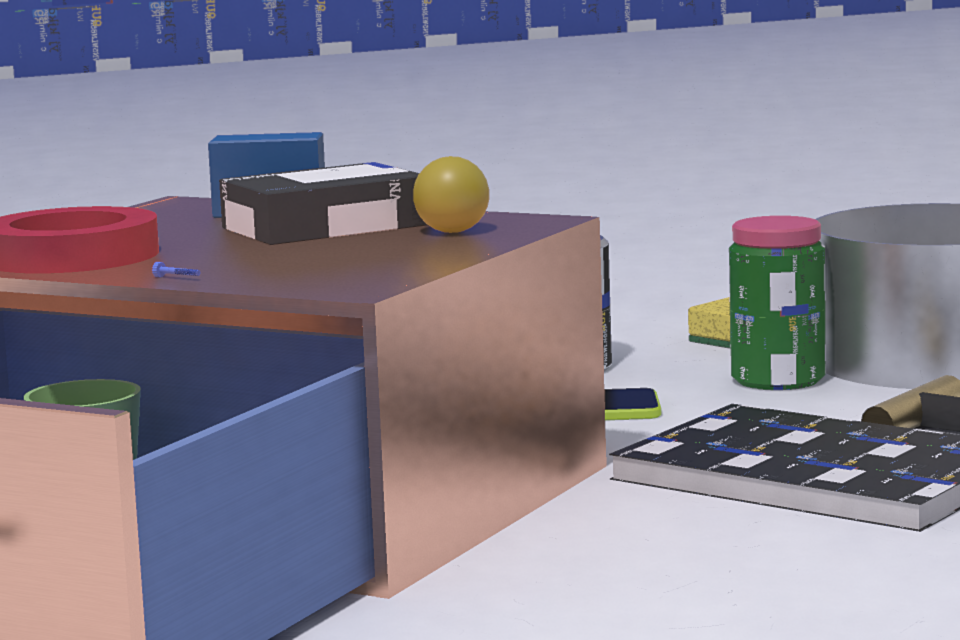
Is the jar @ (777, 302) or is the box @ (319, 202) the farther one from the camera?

jar

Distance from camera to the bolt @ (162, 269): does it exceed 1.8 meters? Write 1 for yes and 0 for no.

0

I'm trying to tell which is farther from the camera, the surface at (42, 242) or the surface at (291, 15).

surface at (291, 15)

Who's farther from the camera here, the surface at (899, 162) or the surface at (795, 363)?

surface at (899, 162)

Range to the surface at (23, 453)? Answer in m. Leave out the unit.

1.18

